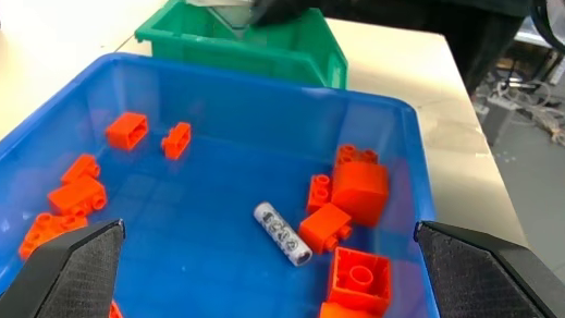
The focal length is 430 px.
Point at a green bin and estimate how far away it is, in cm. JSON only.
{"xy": [213, 46], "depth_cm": 32.1}
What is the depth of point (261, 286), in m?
0.241
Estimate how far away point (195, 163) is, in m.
0.323
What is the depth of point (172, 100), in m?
0.336
